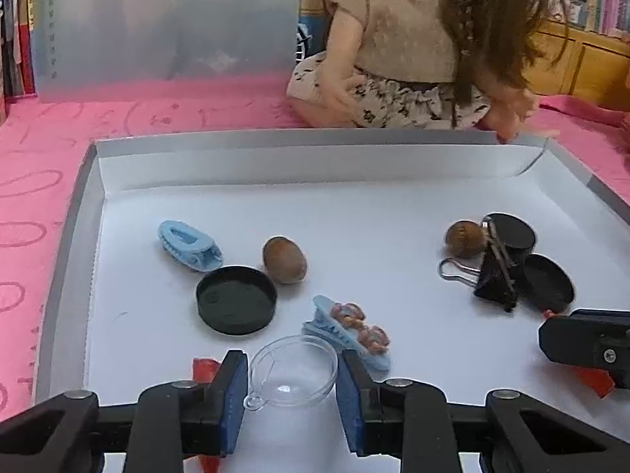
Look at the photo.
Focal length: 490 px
Give your best guess for how wide the black round lid near (233, 296) is. Answer: ~33 mm
In this picture, how far from the camera is the shallow white tray near (368, 202)? Answer: ~274 mm
Tell me how far into the scene the black round lid near (233, 296) sits, measured from the camera. Answer: ~203 mm
